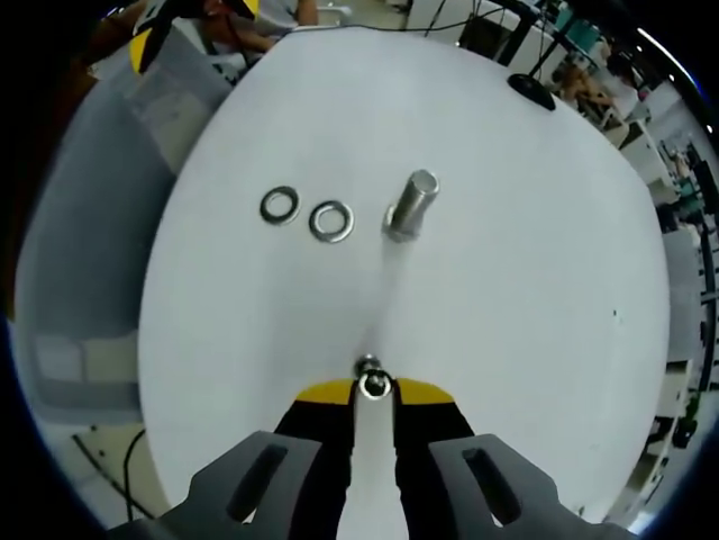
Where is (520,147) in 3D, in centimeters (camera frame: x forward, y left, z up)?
(22.7, -19.6, 16.3)

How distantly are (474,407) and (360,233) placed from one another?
17.7 cm

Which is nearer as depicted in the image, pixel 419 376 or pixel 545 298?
pixel 419 376

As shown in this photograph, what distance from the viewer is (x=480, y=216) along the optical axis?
0.651 feet

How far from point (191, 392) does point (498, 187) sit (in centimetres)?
35.4

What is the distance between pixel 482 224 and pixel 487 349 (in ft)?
0.365

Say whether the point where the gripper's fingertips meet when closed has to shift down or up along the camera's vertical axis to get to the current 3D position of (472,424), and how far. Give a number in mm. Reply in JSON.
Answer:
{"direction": "down", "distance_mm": 70}

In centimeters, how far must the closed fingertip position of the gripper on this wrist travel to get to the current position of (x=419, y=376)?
5.9

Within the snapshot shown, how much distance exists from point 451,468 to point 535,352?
198 mm

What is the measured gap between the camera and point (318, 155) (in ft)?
0.640

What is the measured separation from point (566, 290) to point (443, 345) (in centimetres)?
16.8

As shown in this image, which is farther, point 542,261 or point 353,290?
point 542,261

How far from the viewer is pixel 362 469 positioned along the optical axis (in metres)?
0.150

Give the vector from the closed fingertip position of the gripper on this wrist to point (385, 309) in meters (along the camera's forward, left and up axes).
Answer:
(0.050, -0.009, 0.036)

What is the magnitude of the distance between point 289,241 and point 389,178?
10.1 centimetres

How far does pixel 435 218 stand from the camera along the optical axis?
0.193 m

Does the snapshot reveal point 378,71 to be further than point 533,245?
Yes

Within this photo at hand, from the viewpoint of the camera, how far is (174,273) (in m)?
0.164

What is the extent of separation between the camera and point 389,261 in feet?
0.599

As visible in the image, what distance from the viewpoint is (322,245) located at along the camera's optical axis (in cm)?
18.0

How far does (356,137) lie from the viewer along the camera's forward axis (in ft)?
0.663

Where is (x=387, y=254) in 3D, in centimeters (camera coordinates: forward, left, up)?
(18.4, -1.5, 1.6)

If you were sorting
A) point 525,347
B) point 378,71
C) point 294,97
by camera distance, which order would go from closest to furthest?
point 525,347 → point 294,97 → point 378,71

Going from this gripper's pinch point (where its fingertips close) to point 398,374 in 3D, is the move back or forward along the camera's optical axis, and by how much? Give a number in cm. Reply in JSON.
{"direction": "forward", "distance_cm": 4.3}

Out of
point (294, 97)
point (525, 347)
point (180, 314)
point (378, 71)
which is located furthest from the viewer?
point (378, 71)

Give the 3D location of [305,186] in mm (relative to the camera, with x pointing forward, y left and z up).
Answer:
(188, 54, 76)

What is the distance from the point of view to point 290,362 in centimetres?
16.3
